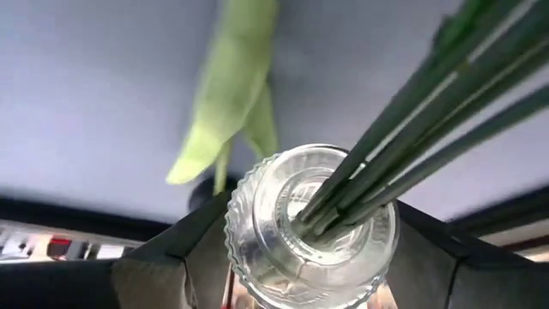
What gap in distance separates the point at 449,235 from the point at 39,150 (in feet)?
0.647

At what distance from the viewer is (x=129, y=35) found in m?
0.089

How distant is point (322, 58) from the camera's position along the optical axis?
0.091m

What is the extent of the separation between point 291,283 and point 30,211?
225 millimetres

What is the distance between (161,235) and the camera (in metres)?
0.070

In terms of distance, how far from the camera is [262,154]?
0.124 m

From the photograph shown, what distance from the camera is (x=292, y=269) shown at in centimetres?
8.4

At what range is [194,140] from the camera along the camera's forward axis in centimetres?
11.4

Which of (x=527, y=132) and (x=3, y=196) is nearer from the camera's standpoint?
(x=527, y=132)

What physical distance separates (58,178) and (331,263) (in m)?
0.192

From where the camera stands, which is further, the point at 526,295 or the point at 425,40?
the point at 425,40

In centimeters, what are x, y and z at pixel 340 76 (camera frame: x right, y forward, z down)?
(2.2, 9.7, -2.8)

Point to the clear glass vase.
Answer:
(273,256)

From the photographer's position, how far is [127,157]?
155mm

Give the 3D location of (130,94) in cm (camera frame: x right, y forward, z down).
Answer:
(-5.9, 11.2, -2.5)

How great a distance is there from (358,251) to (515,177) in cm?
11.9

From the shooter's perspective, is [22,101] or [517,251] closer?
[22,101]

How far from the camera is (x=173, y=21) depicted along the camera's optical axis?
3.28 inches
